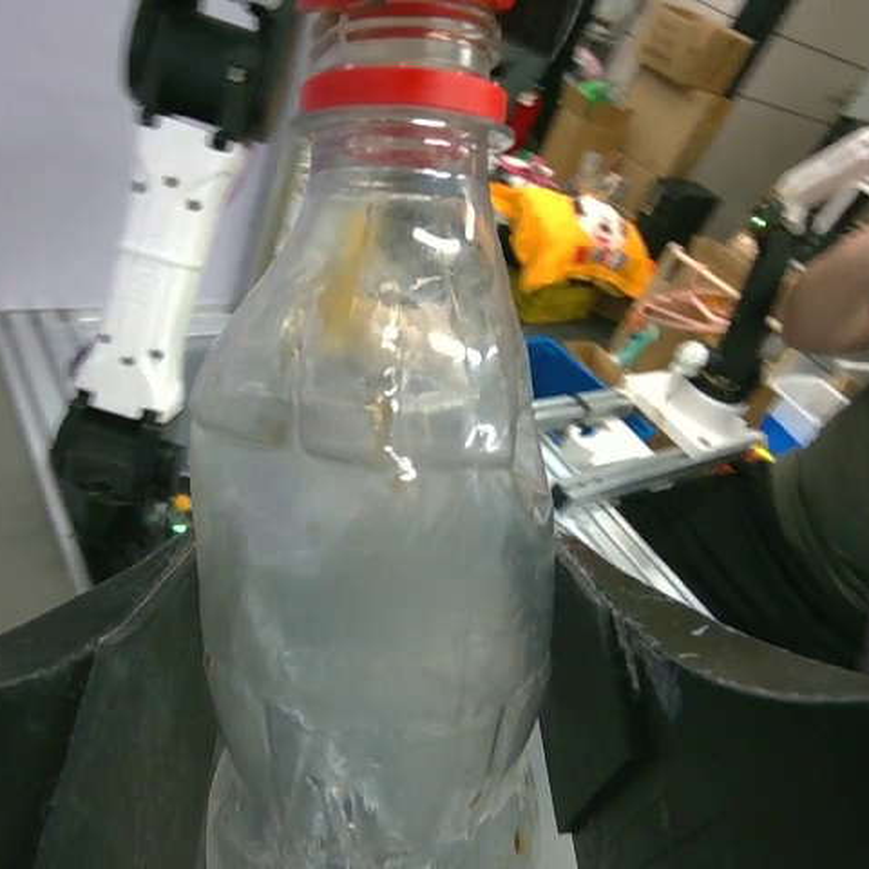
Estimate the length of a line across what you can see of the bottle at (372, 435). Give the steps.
Actual size ≈ 5.0 cm
Endpoints: (190, 443), (535, 429)
Size in pixels = √((535 - 190)² + (443 - 429)²) = 345 px
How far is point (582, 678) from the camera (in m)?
0.101
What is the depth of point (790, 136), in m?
3.977
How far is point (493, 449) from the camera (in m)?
0.094
